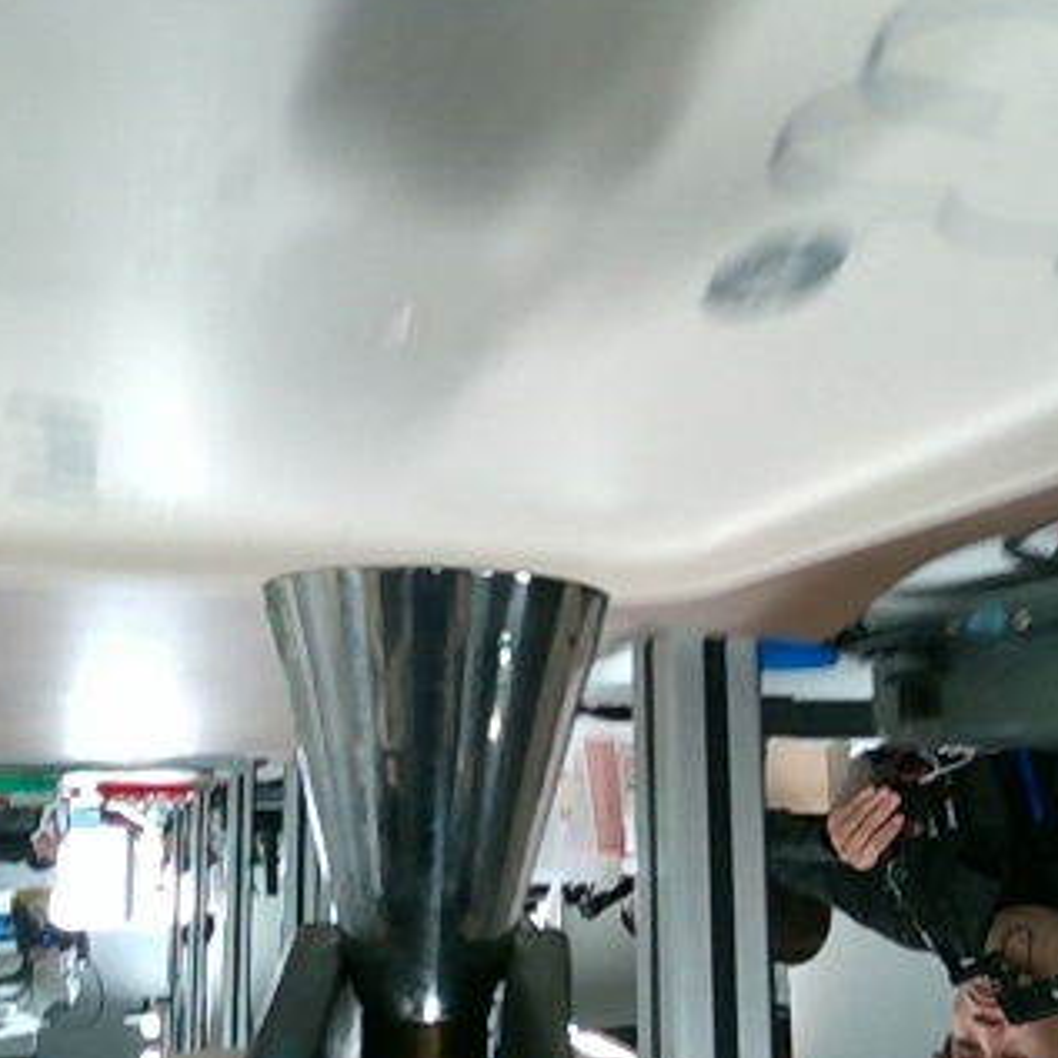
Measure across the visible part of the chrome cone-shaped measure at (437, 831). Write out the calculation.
True size: about 4.7 cm
Edges: (437, 572), (437, 1022)
Size in pixels = 1022 - 572 = 450 px
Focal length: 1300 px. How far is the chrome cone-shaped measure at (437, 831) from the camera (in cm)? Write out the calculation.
Depth = focal length * true size / size in pixels = 1300 * 4.7 / 450 = 13.6 cm
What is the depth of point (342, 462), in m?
0.276
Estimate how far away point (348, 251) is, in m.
0.173
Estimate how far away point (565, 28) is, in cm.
12.4
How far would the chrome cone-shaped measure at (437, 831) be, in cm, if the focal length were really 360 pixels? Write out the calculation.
Depth = focal length * true size / size in pixels = 360 * 4.7 / 450 = 3.8 cm
